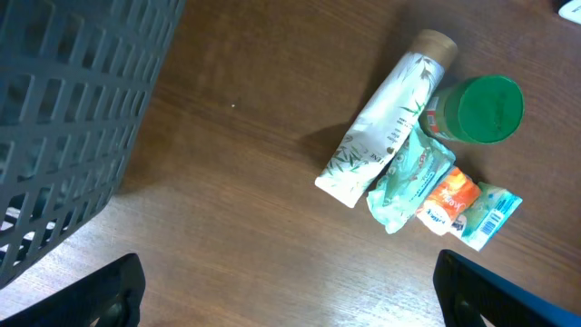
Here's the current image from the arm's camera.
(1) During a left-to-right gripper sweep in the camera's view, is the lid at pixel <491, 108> reached before or after the gripper's present spot?
A: after B: before
Solution: A
(2) Would a gripper entering from the right border of the photo reach the lid sooner than one entering from the left border?
A: no B: yes
Solution: B
(3) Sweeping upward from the bottom border of the picture, would the blue-green packet at pixel <422, 162> be reached before the lid?
A: yes B: no
Solution: A
